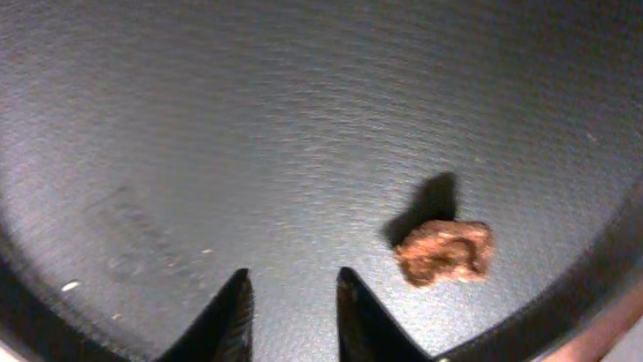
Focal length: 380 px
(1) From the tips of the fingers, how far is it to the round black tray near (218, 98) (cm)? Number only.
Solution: 9
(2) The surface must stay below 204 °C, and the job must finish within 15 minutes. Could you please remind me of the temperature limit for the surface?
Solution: The surface must stay below 204 °C.
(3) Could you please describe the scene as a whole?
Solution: The view looks down into a dark, curved-rimmed pan or tray with a small brown lump towards the right. Two dark gripper fingertips reach in from the bottom edge, and a faint rectangular outline shows on the left of the surface.
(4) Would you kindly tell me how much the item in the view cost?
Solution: Sorry, I can't tell its price.
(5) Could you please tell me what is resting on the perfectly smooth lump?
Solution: Nothing; the lump is actually rough.
